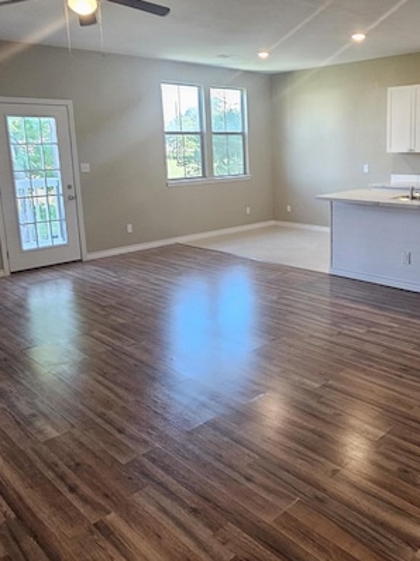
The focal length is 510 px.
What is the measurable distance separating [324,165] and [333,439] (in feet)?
21.4

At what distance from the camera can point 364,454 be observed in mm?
2525

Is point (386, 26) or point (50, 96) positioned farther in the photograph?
point (50, 96)

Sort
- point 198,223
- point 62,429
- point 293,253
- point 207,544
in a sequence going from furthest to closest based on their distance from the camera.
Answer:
point 198,223 > point 293,253 > point 62,429 > point 207,544

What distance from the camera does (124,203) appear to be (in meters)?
7.60

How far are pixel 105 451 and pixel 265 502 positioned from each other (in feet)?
3.05

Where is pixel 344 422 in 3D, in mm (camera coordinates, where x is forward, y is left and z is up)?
(2820, -766, -785)

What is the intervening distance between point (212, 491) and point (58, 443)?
0.96m

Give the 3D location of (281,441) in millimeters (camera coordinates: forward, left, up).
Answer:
(2702, -390, -841)

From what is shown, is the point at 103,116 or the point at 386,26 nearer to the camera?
the point at 386,26

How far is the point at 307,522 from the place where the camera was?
2141mm

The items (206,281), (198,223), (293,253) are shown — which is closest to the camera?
(206,281)

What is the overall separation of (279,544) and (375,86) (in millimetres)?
7046

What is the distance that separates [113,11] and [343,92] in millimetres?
4319

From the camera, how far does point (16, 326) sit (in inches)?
189

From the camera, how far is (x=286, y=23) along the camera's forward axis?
517 cm

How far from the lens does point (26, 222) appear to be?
6751mm

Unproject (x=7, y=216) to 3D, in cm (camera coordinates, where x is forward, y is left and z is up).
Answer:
(657, 242, 81)

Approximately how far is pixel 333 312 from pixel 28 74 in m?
4.73

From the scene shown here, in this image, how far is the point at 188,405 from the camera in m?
3.18

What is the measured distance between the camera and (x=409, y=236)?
5021mm

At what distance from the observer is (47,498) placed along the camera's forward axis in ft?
8.14
